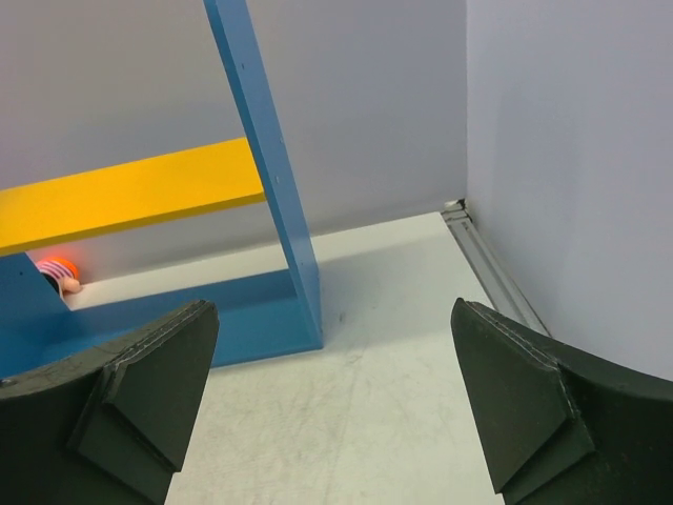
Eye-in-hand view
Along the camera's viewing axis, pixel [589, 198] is 45.4 cm out.
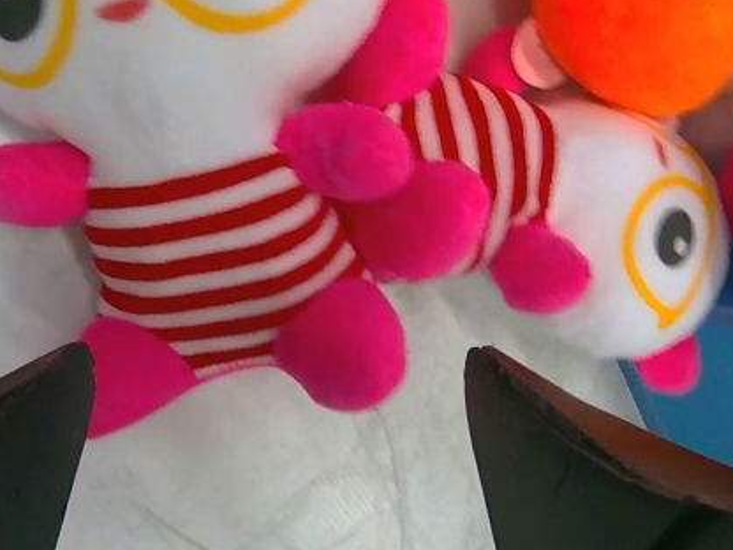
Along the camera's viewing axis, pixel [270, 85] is 19.0 cm out.
